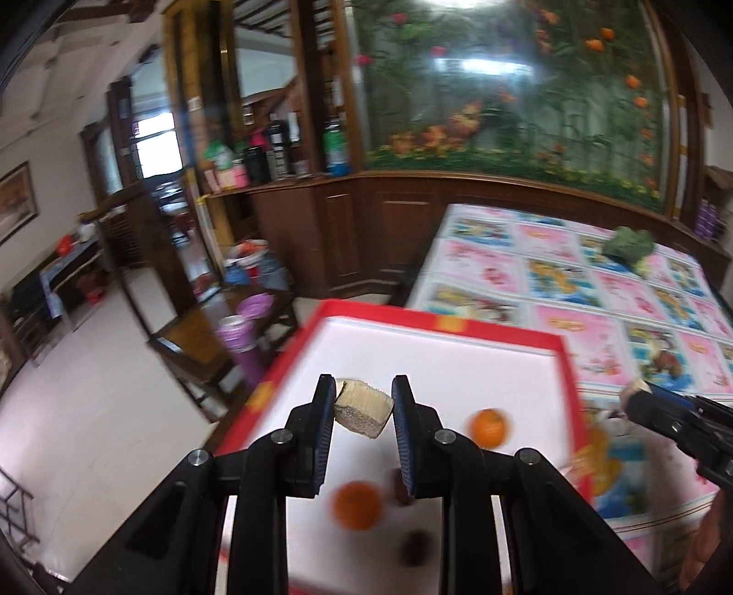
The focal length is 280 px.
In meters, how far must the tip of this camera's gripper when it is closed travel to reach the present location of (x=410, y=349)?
0.153

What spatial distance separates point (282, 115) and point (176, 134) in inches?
32.91

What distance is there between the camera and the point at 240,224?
6.144 ft

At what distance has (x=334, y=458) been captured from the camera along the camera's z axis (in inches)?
7.39

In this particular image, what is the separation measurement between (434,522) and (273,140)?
1.866 meters

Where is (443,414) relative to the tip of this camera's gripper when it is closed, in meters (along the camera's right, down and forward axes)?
(0.065, 0.051, 0.084)

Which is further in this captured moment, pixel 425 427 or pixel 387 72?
pixel 387 72

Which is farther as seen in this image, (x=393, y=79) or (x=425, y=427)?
(x=393, y=79)

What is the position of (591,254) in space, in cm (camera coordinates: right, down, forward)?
(47.5, -11.6, 43.8)

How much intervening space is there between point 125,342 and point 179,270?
1.475 metres

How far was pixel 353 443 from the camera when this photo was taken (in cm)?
19.8

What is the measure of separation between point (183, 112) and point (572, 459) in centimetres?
236.7

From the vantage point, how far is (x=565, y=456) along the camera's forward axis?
16.4cm

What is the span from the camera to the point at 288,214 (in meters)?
1.459

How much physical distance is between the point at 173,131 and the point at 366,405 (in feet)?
7.705

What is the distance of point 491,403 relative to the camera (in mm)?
218

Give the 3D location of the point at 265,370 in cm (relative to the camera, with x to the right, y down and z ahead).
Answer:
(-19.4, 12.1, 52.4)

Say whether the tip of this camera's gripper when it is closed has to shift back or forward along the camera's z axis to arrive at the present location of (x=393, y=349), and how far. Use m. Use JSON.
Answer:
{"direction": "forward", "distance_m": 0.147}

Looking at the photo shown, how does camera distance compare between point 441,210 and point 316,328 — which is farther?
point 441,210

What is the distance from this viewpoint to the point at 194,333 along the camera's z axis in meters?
0.789

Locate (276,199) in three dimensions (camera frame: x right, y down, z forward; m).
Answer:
(-0.478, -0.606, 1.423)

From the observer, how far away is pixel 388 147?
4.219ft

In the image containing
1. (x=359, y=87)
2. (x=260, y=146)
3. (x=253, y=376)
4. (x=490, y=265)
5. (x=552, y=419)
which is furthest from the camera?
(x=260, y=146)

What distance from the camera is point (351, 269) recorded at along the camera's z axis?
165.2cm

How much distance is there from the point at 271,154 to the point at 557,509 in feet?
6.010

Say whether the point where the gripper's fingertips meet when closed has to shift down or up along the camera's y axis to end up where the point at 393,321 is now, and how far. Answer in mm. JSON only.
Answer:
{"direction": "up", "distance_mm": 23}

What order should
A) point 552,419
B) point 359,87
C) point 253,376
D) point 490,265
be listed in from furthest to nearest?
point 359,87, point 253,376, point 490,265, point 552,419
